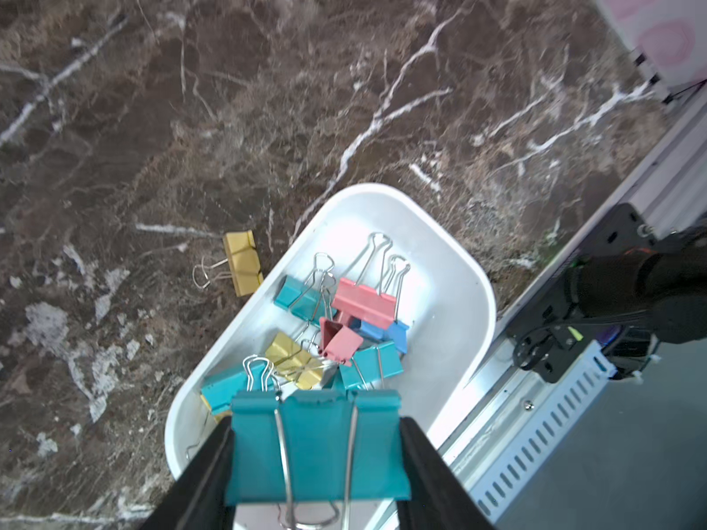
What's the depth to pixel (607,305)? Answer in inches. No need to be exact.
about 12 inches
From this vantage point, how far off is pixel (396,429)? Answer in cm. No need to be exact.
about 8 centimeters
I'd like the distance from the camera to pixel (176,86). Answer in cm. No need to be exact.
about 25 centimeters
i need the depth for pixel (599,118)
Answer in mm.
about 374 millimeters
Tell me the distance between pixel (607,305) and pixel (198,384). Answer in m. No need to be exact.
about 0.36 meters
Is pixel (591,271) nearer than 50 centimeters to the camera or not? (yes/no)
yes
